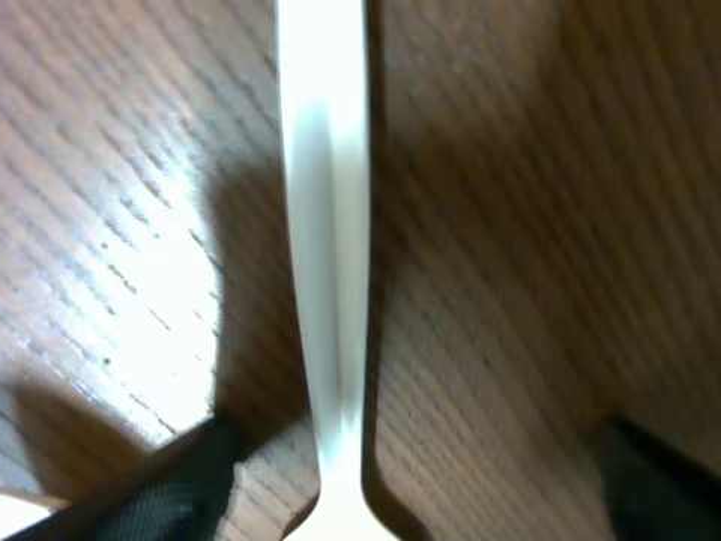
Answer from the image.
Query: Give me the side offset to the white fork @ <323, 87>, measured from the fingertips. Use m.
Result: 0.011 meters left
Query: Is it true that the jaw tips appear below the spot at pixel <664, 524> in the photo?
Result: no
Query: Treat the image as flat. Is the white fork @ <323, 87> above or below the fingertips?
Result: above
